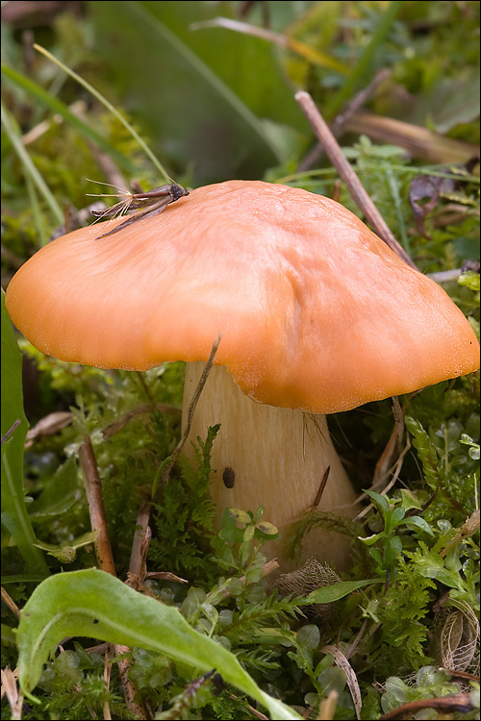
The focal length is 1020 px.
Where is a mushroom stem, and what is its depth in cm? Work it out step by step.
Pixel: (269, 461)
Endpoints: (187, 365), (348, 556)
Size in pixels = √((348 − 187)² + (556 − 365)²) = 250 px
Physical size ≈ 3.5 cm
Distance from the camera = focal length × physical size / size in pixels = 1020 × 3.5 / 250 = 14.3 cm
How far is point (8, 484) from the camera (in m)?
0.132
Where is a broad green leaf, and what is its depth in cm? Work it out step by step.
Pixel: (336, 591)
Endpoints: (302, 602), (378, 579)
Size in pixels = √((378 − 302)² + (602 − 579)²) = 79 px
Physical size ≈ 1.0 cm
Distance from the camera = focal length × physical size / size in pixels = 1020 × 1.0 / 79 = 12.9 cm
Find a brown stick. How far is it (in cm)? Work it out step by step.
Pixel: (349, 175)
Endpoints: (299, 92), (413, 267)
Size in pixels = √((413 − 299)² + (267 − 92)²) = 209 px
Physical size ≈ 3.6 cm
Distance from the camera = focal length × physical size / size in pixels = 1020 × 3.6 / 209 = 17.6 cm
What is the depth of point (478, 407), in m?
0.160
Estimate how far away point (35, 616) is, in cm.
11.8
